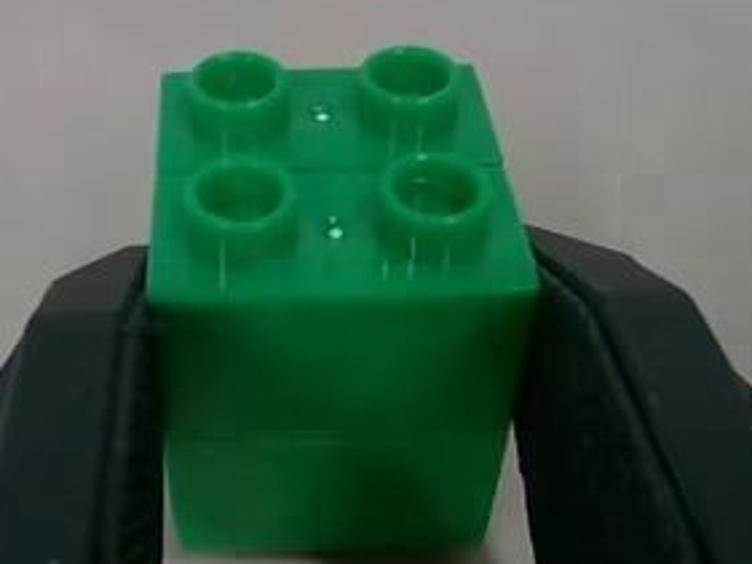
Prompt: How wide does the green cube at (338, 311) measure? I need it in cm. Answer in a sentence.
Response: From the image, the width of the green cube at (338, 311) is estimated at 3.0 centimetres.

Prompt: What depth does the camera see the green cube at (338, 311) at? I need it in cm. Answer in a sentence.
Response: From the viewpoint of this photo, the green cube at (338, 311) is 8.5 centimetres away.

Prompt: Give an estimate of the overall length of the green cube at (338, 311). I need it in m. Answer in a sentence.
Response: Lengthwise, the green cube at (338, 311) comes in at around 0.047 metres.

